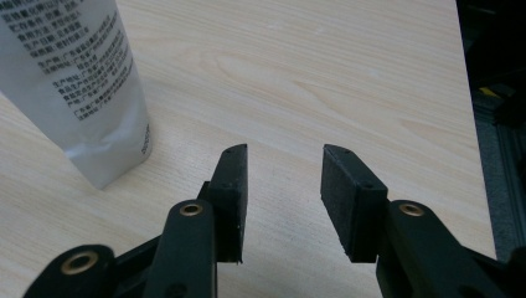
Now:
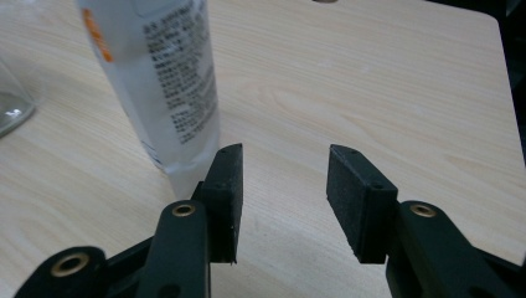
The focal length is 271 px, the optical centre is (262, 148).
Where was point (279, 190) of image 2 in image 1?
hidden
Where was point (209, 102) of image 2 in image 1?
[114, 65]
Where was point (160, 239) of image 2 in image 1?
on the gripper
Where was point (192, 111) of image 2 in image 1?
[86, 76]
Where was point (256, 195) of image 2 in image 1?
[193, 176]
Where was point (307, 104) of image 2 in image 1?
[254, 71]
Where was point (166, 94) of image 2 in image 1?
[32, 52]
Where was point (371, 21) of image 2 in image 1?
out of view
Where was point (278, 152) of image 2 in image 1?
[220, 125]
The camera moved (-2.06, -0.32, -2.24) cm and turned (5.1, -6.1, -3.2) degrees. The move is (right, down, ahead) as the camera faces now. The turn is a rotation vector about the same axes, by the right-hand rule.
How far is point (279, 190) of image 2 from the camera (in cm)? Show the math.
Same point in image 1: hidden, so can't triangulate
Depth by eye ≈ 18.6 cm
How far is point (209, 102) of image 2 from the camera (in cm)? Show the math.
Same point in image 1: (114, 65)
Lens distortion: small
Corrected for the turn = (114, 65) rotated by (-5.1, 6.1, 3.2) degrees = (156, 87)
Disparity in x = 156 − 209 = -53 px
Pixels from centre = 156 − 262 = -106 px
Depth = (focal length × move right − pixels from centre × move ahead) ÷ disparity = (271 × (-2.06) − (-106) × (-2.24)) ÷ (-53) = (-558.26 − 237.44) ÷ (-53) = -795.7 ÷ (-53) = 15.0 cm
